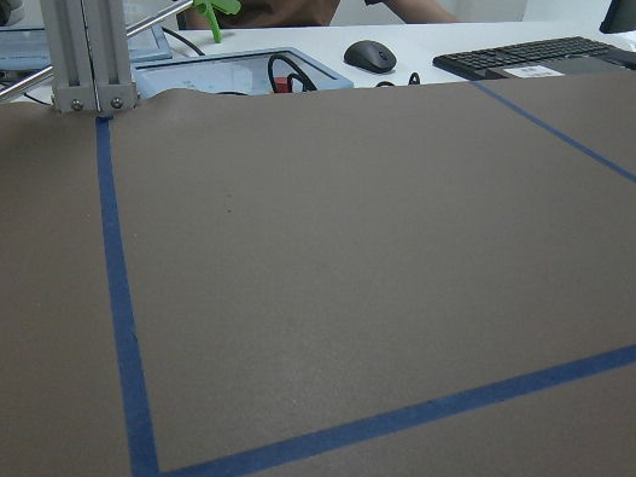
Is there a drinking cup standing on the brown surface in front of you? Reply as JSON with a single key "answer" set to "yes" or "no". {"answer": "no"}
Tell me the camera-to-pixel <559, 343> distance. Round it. Pixel <559, 343> is at a depth of 28 centimeters.
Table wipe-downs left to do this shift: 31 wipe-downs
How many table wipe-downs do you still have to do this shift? I still have 31 wipe-downs left to do this shift.
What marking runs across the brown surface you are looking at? Blue tape lines
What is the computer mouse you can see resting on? The computer mouse is resting on the white table.
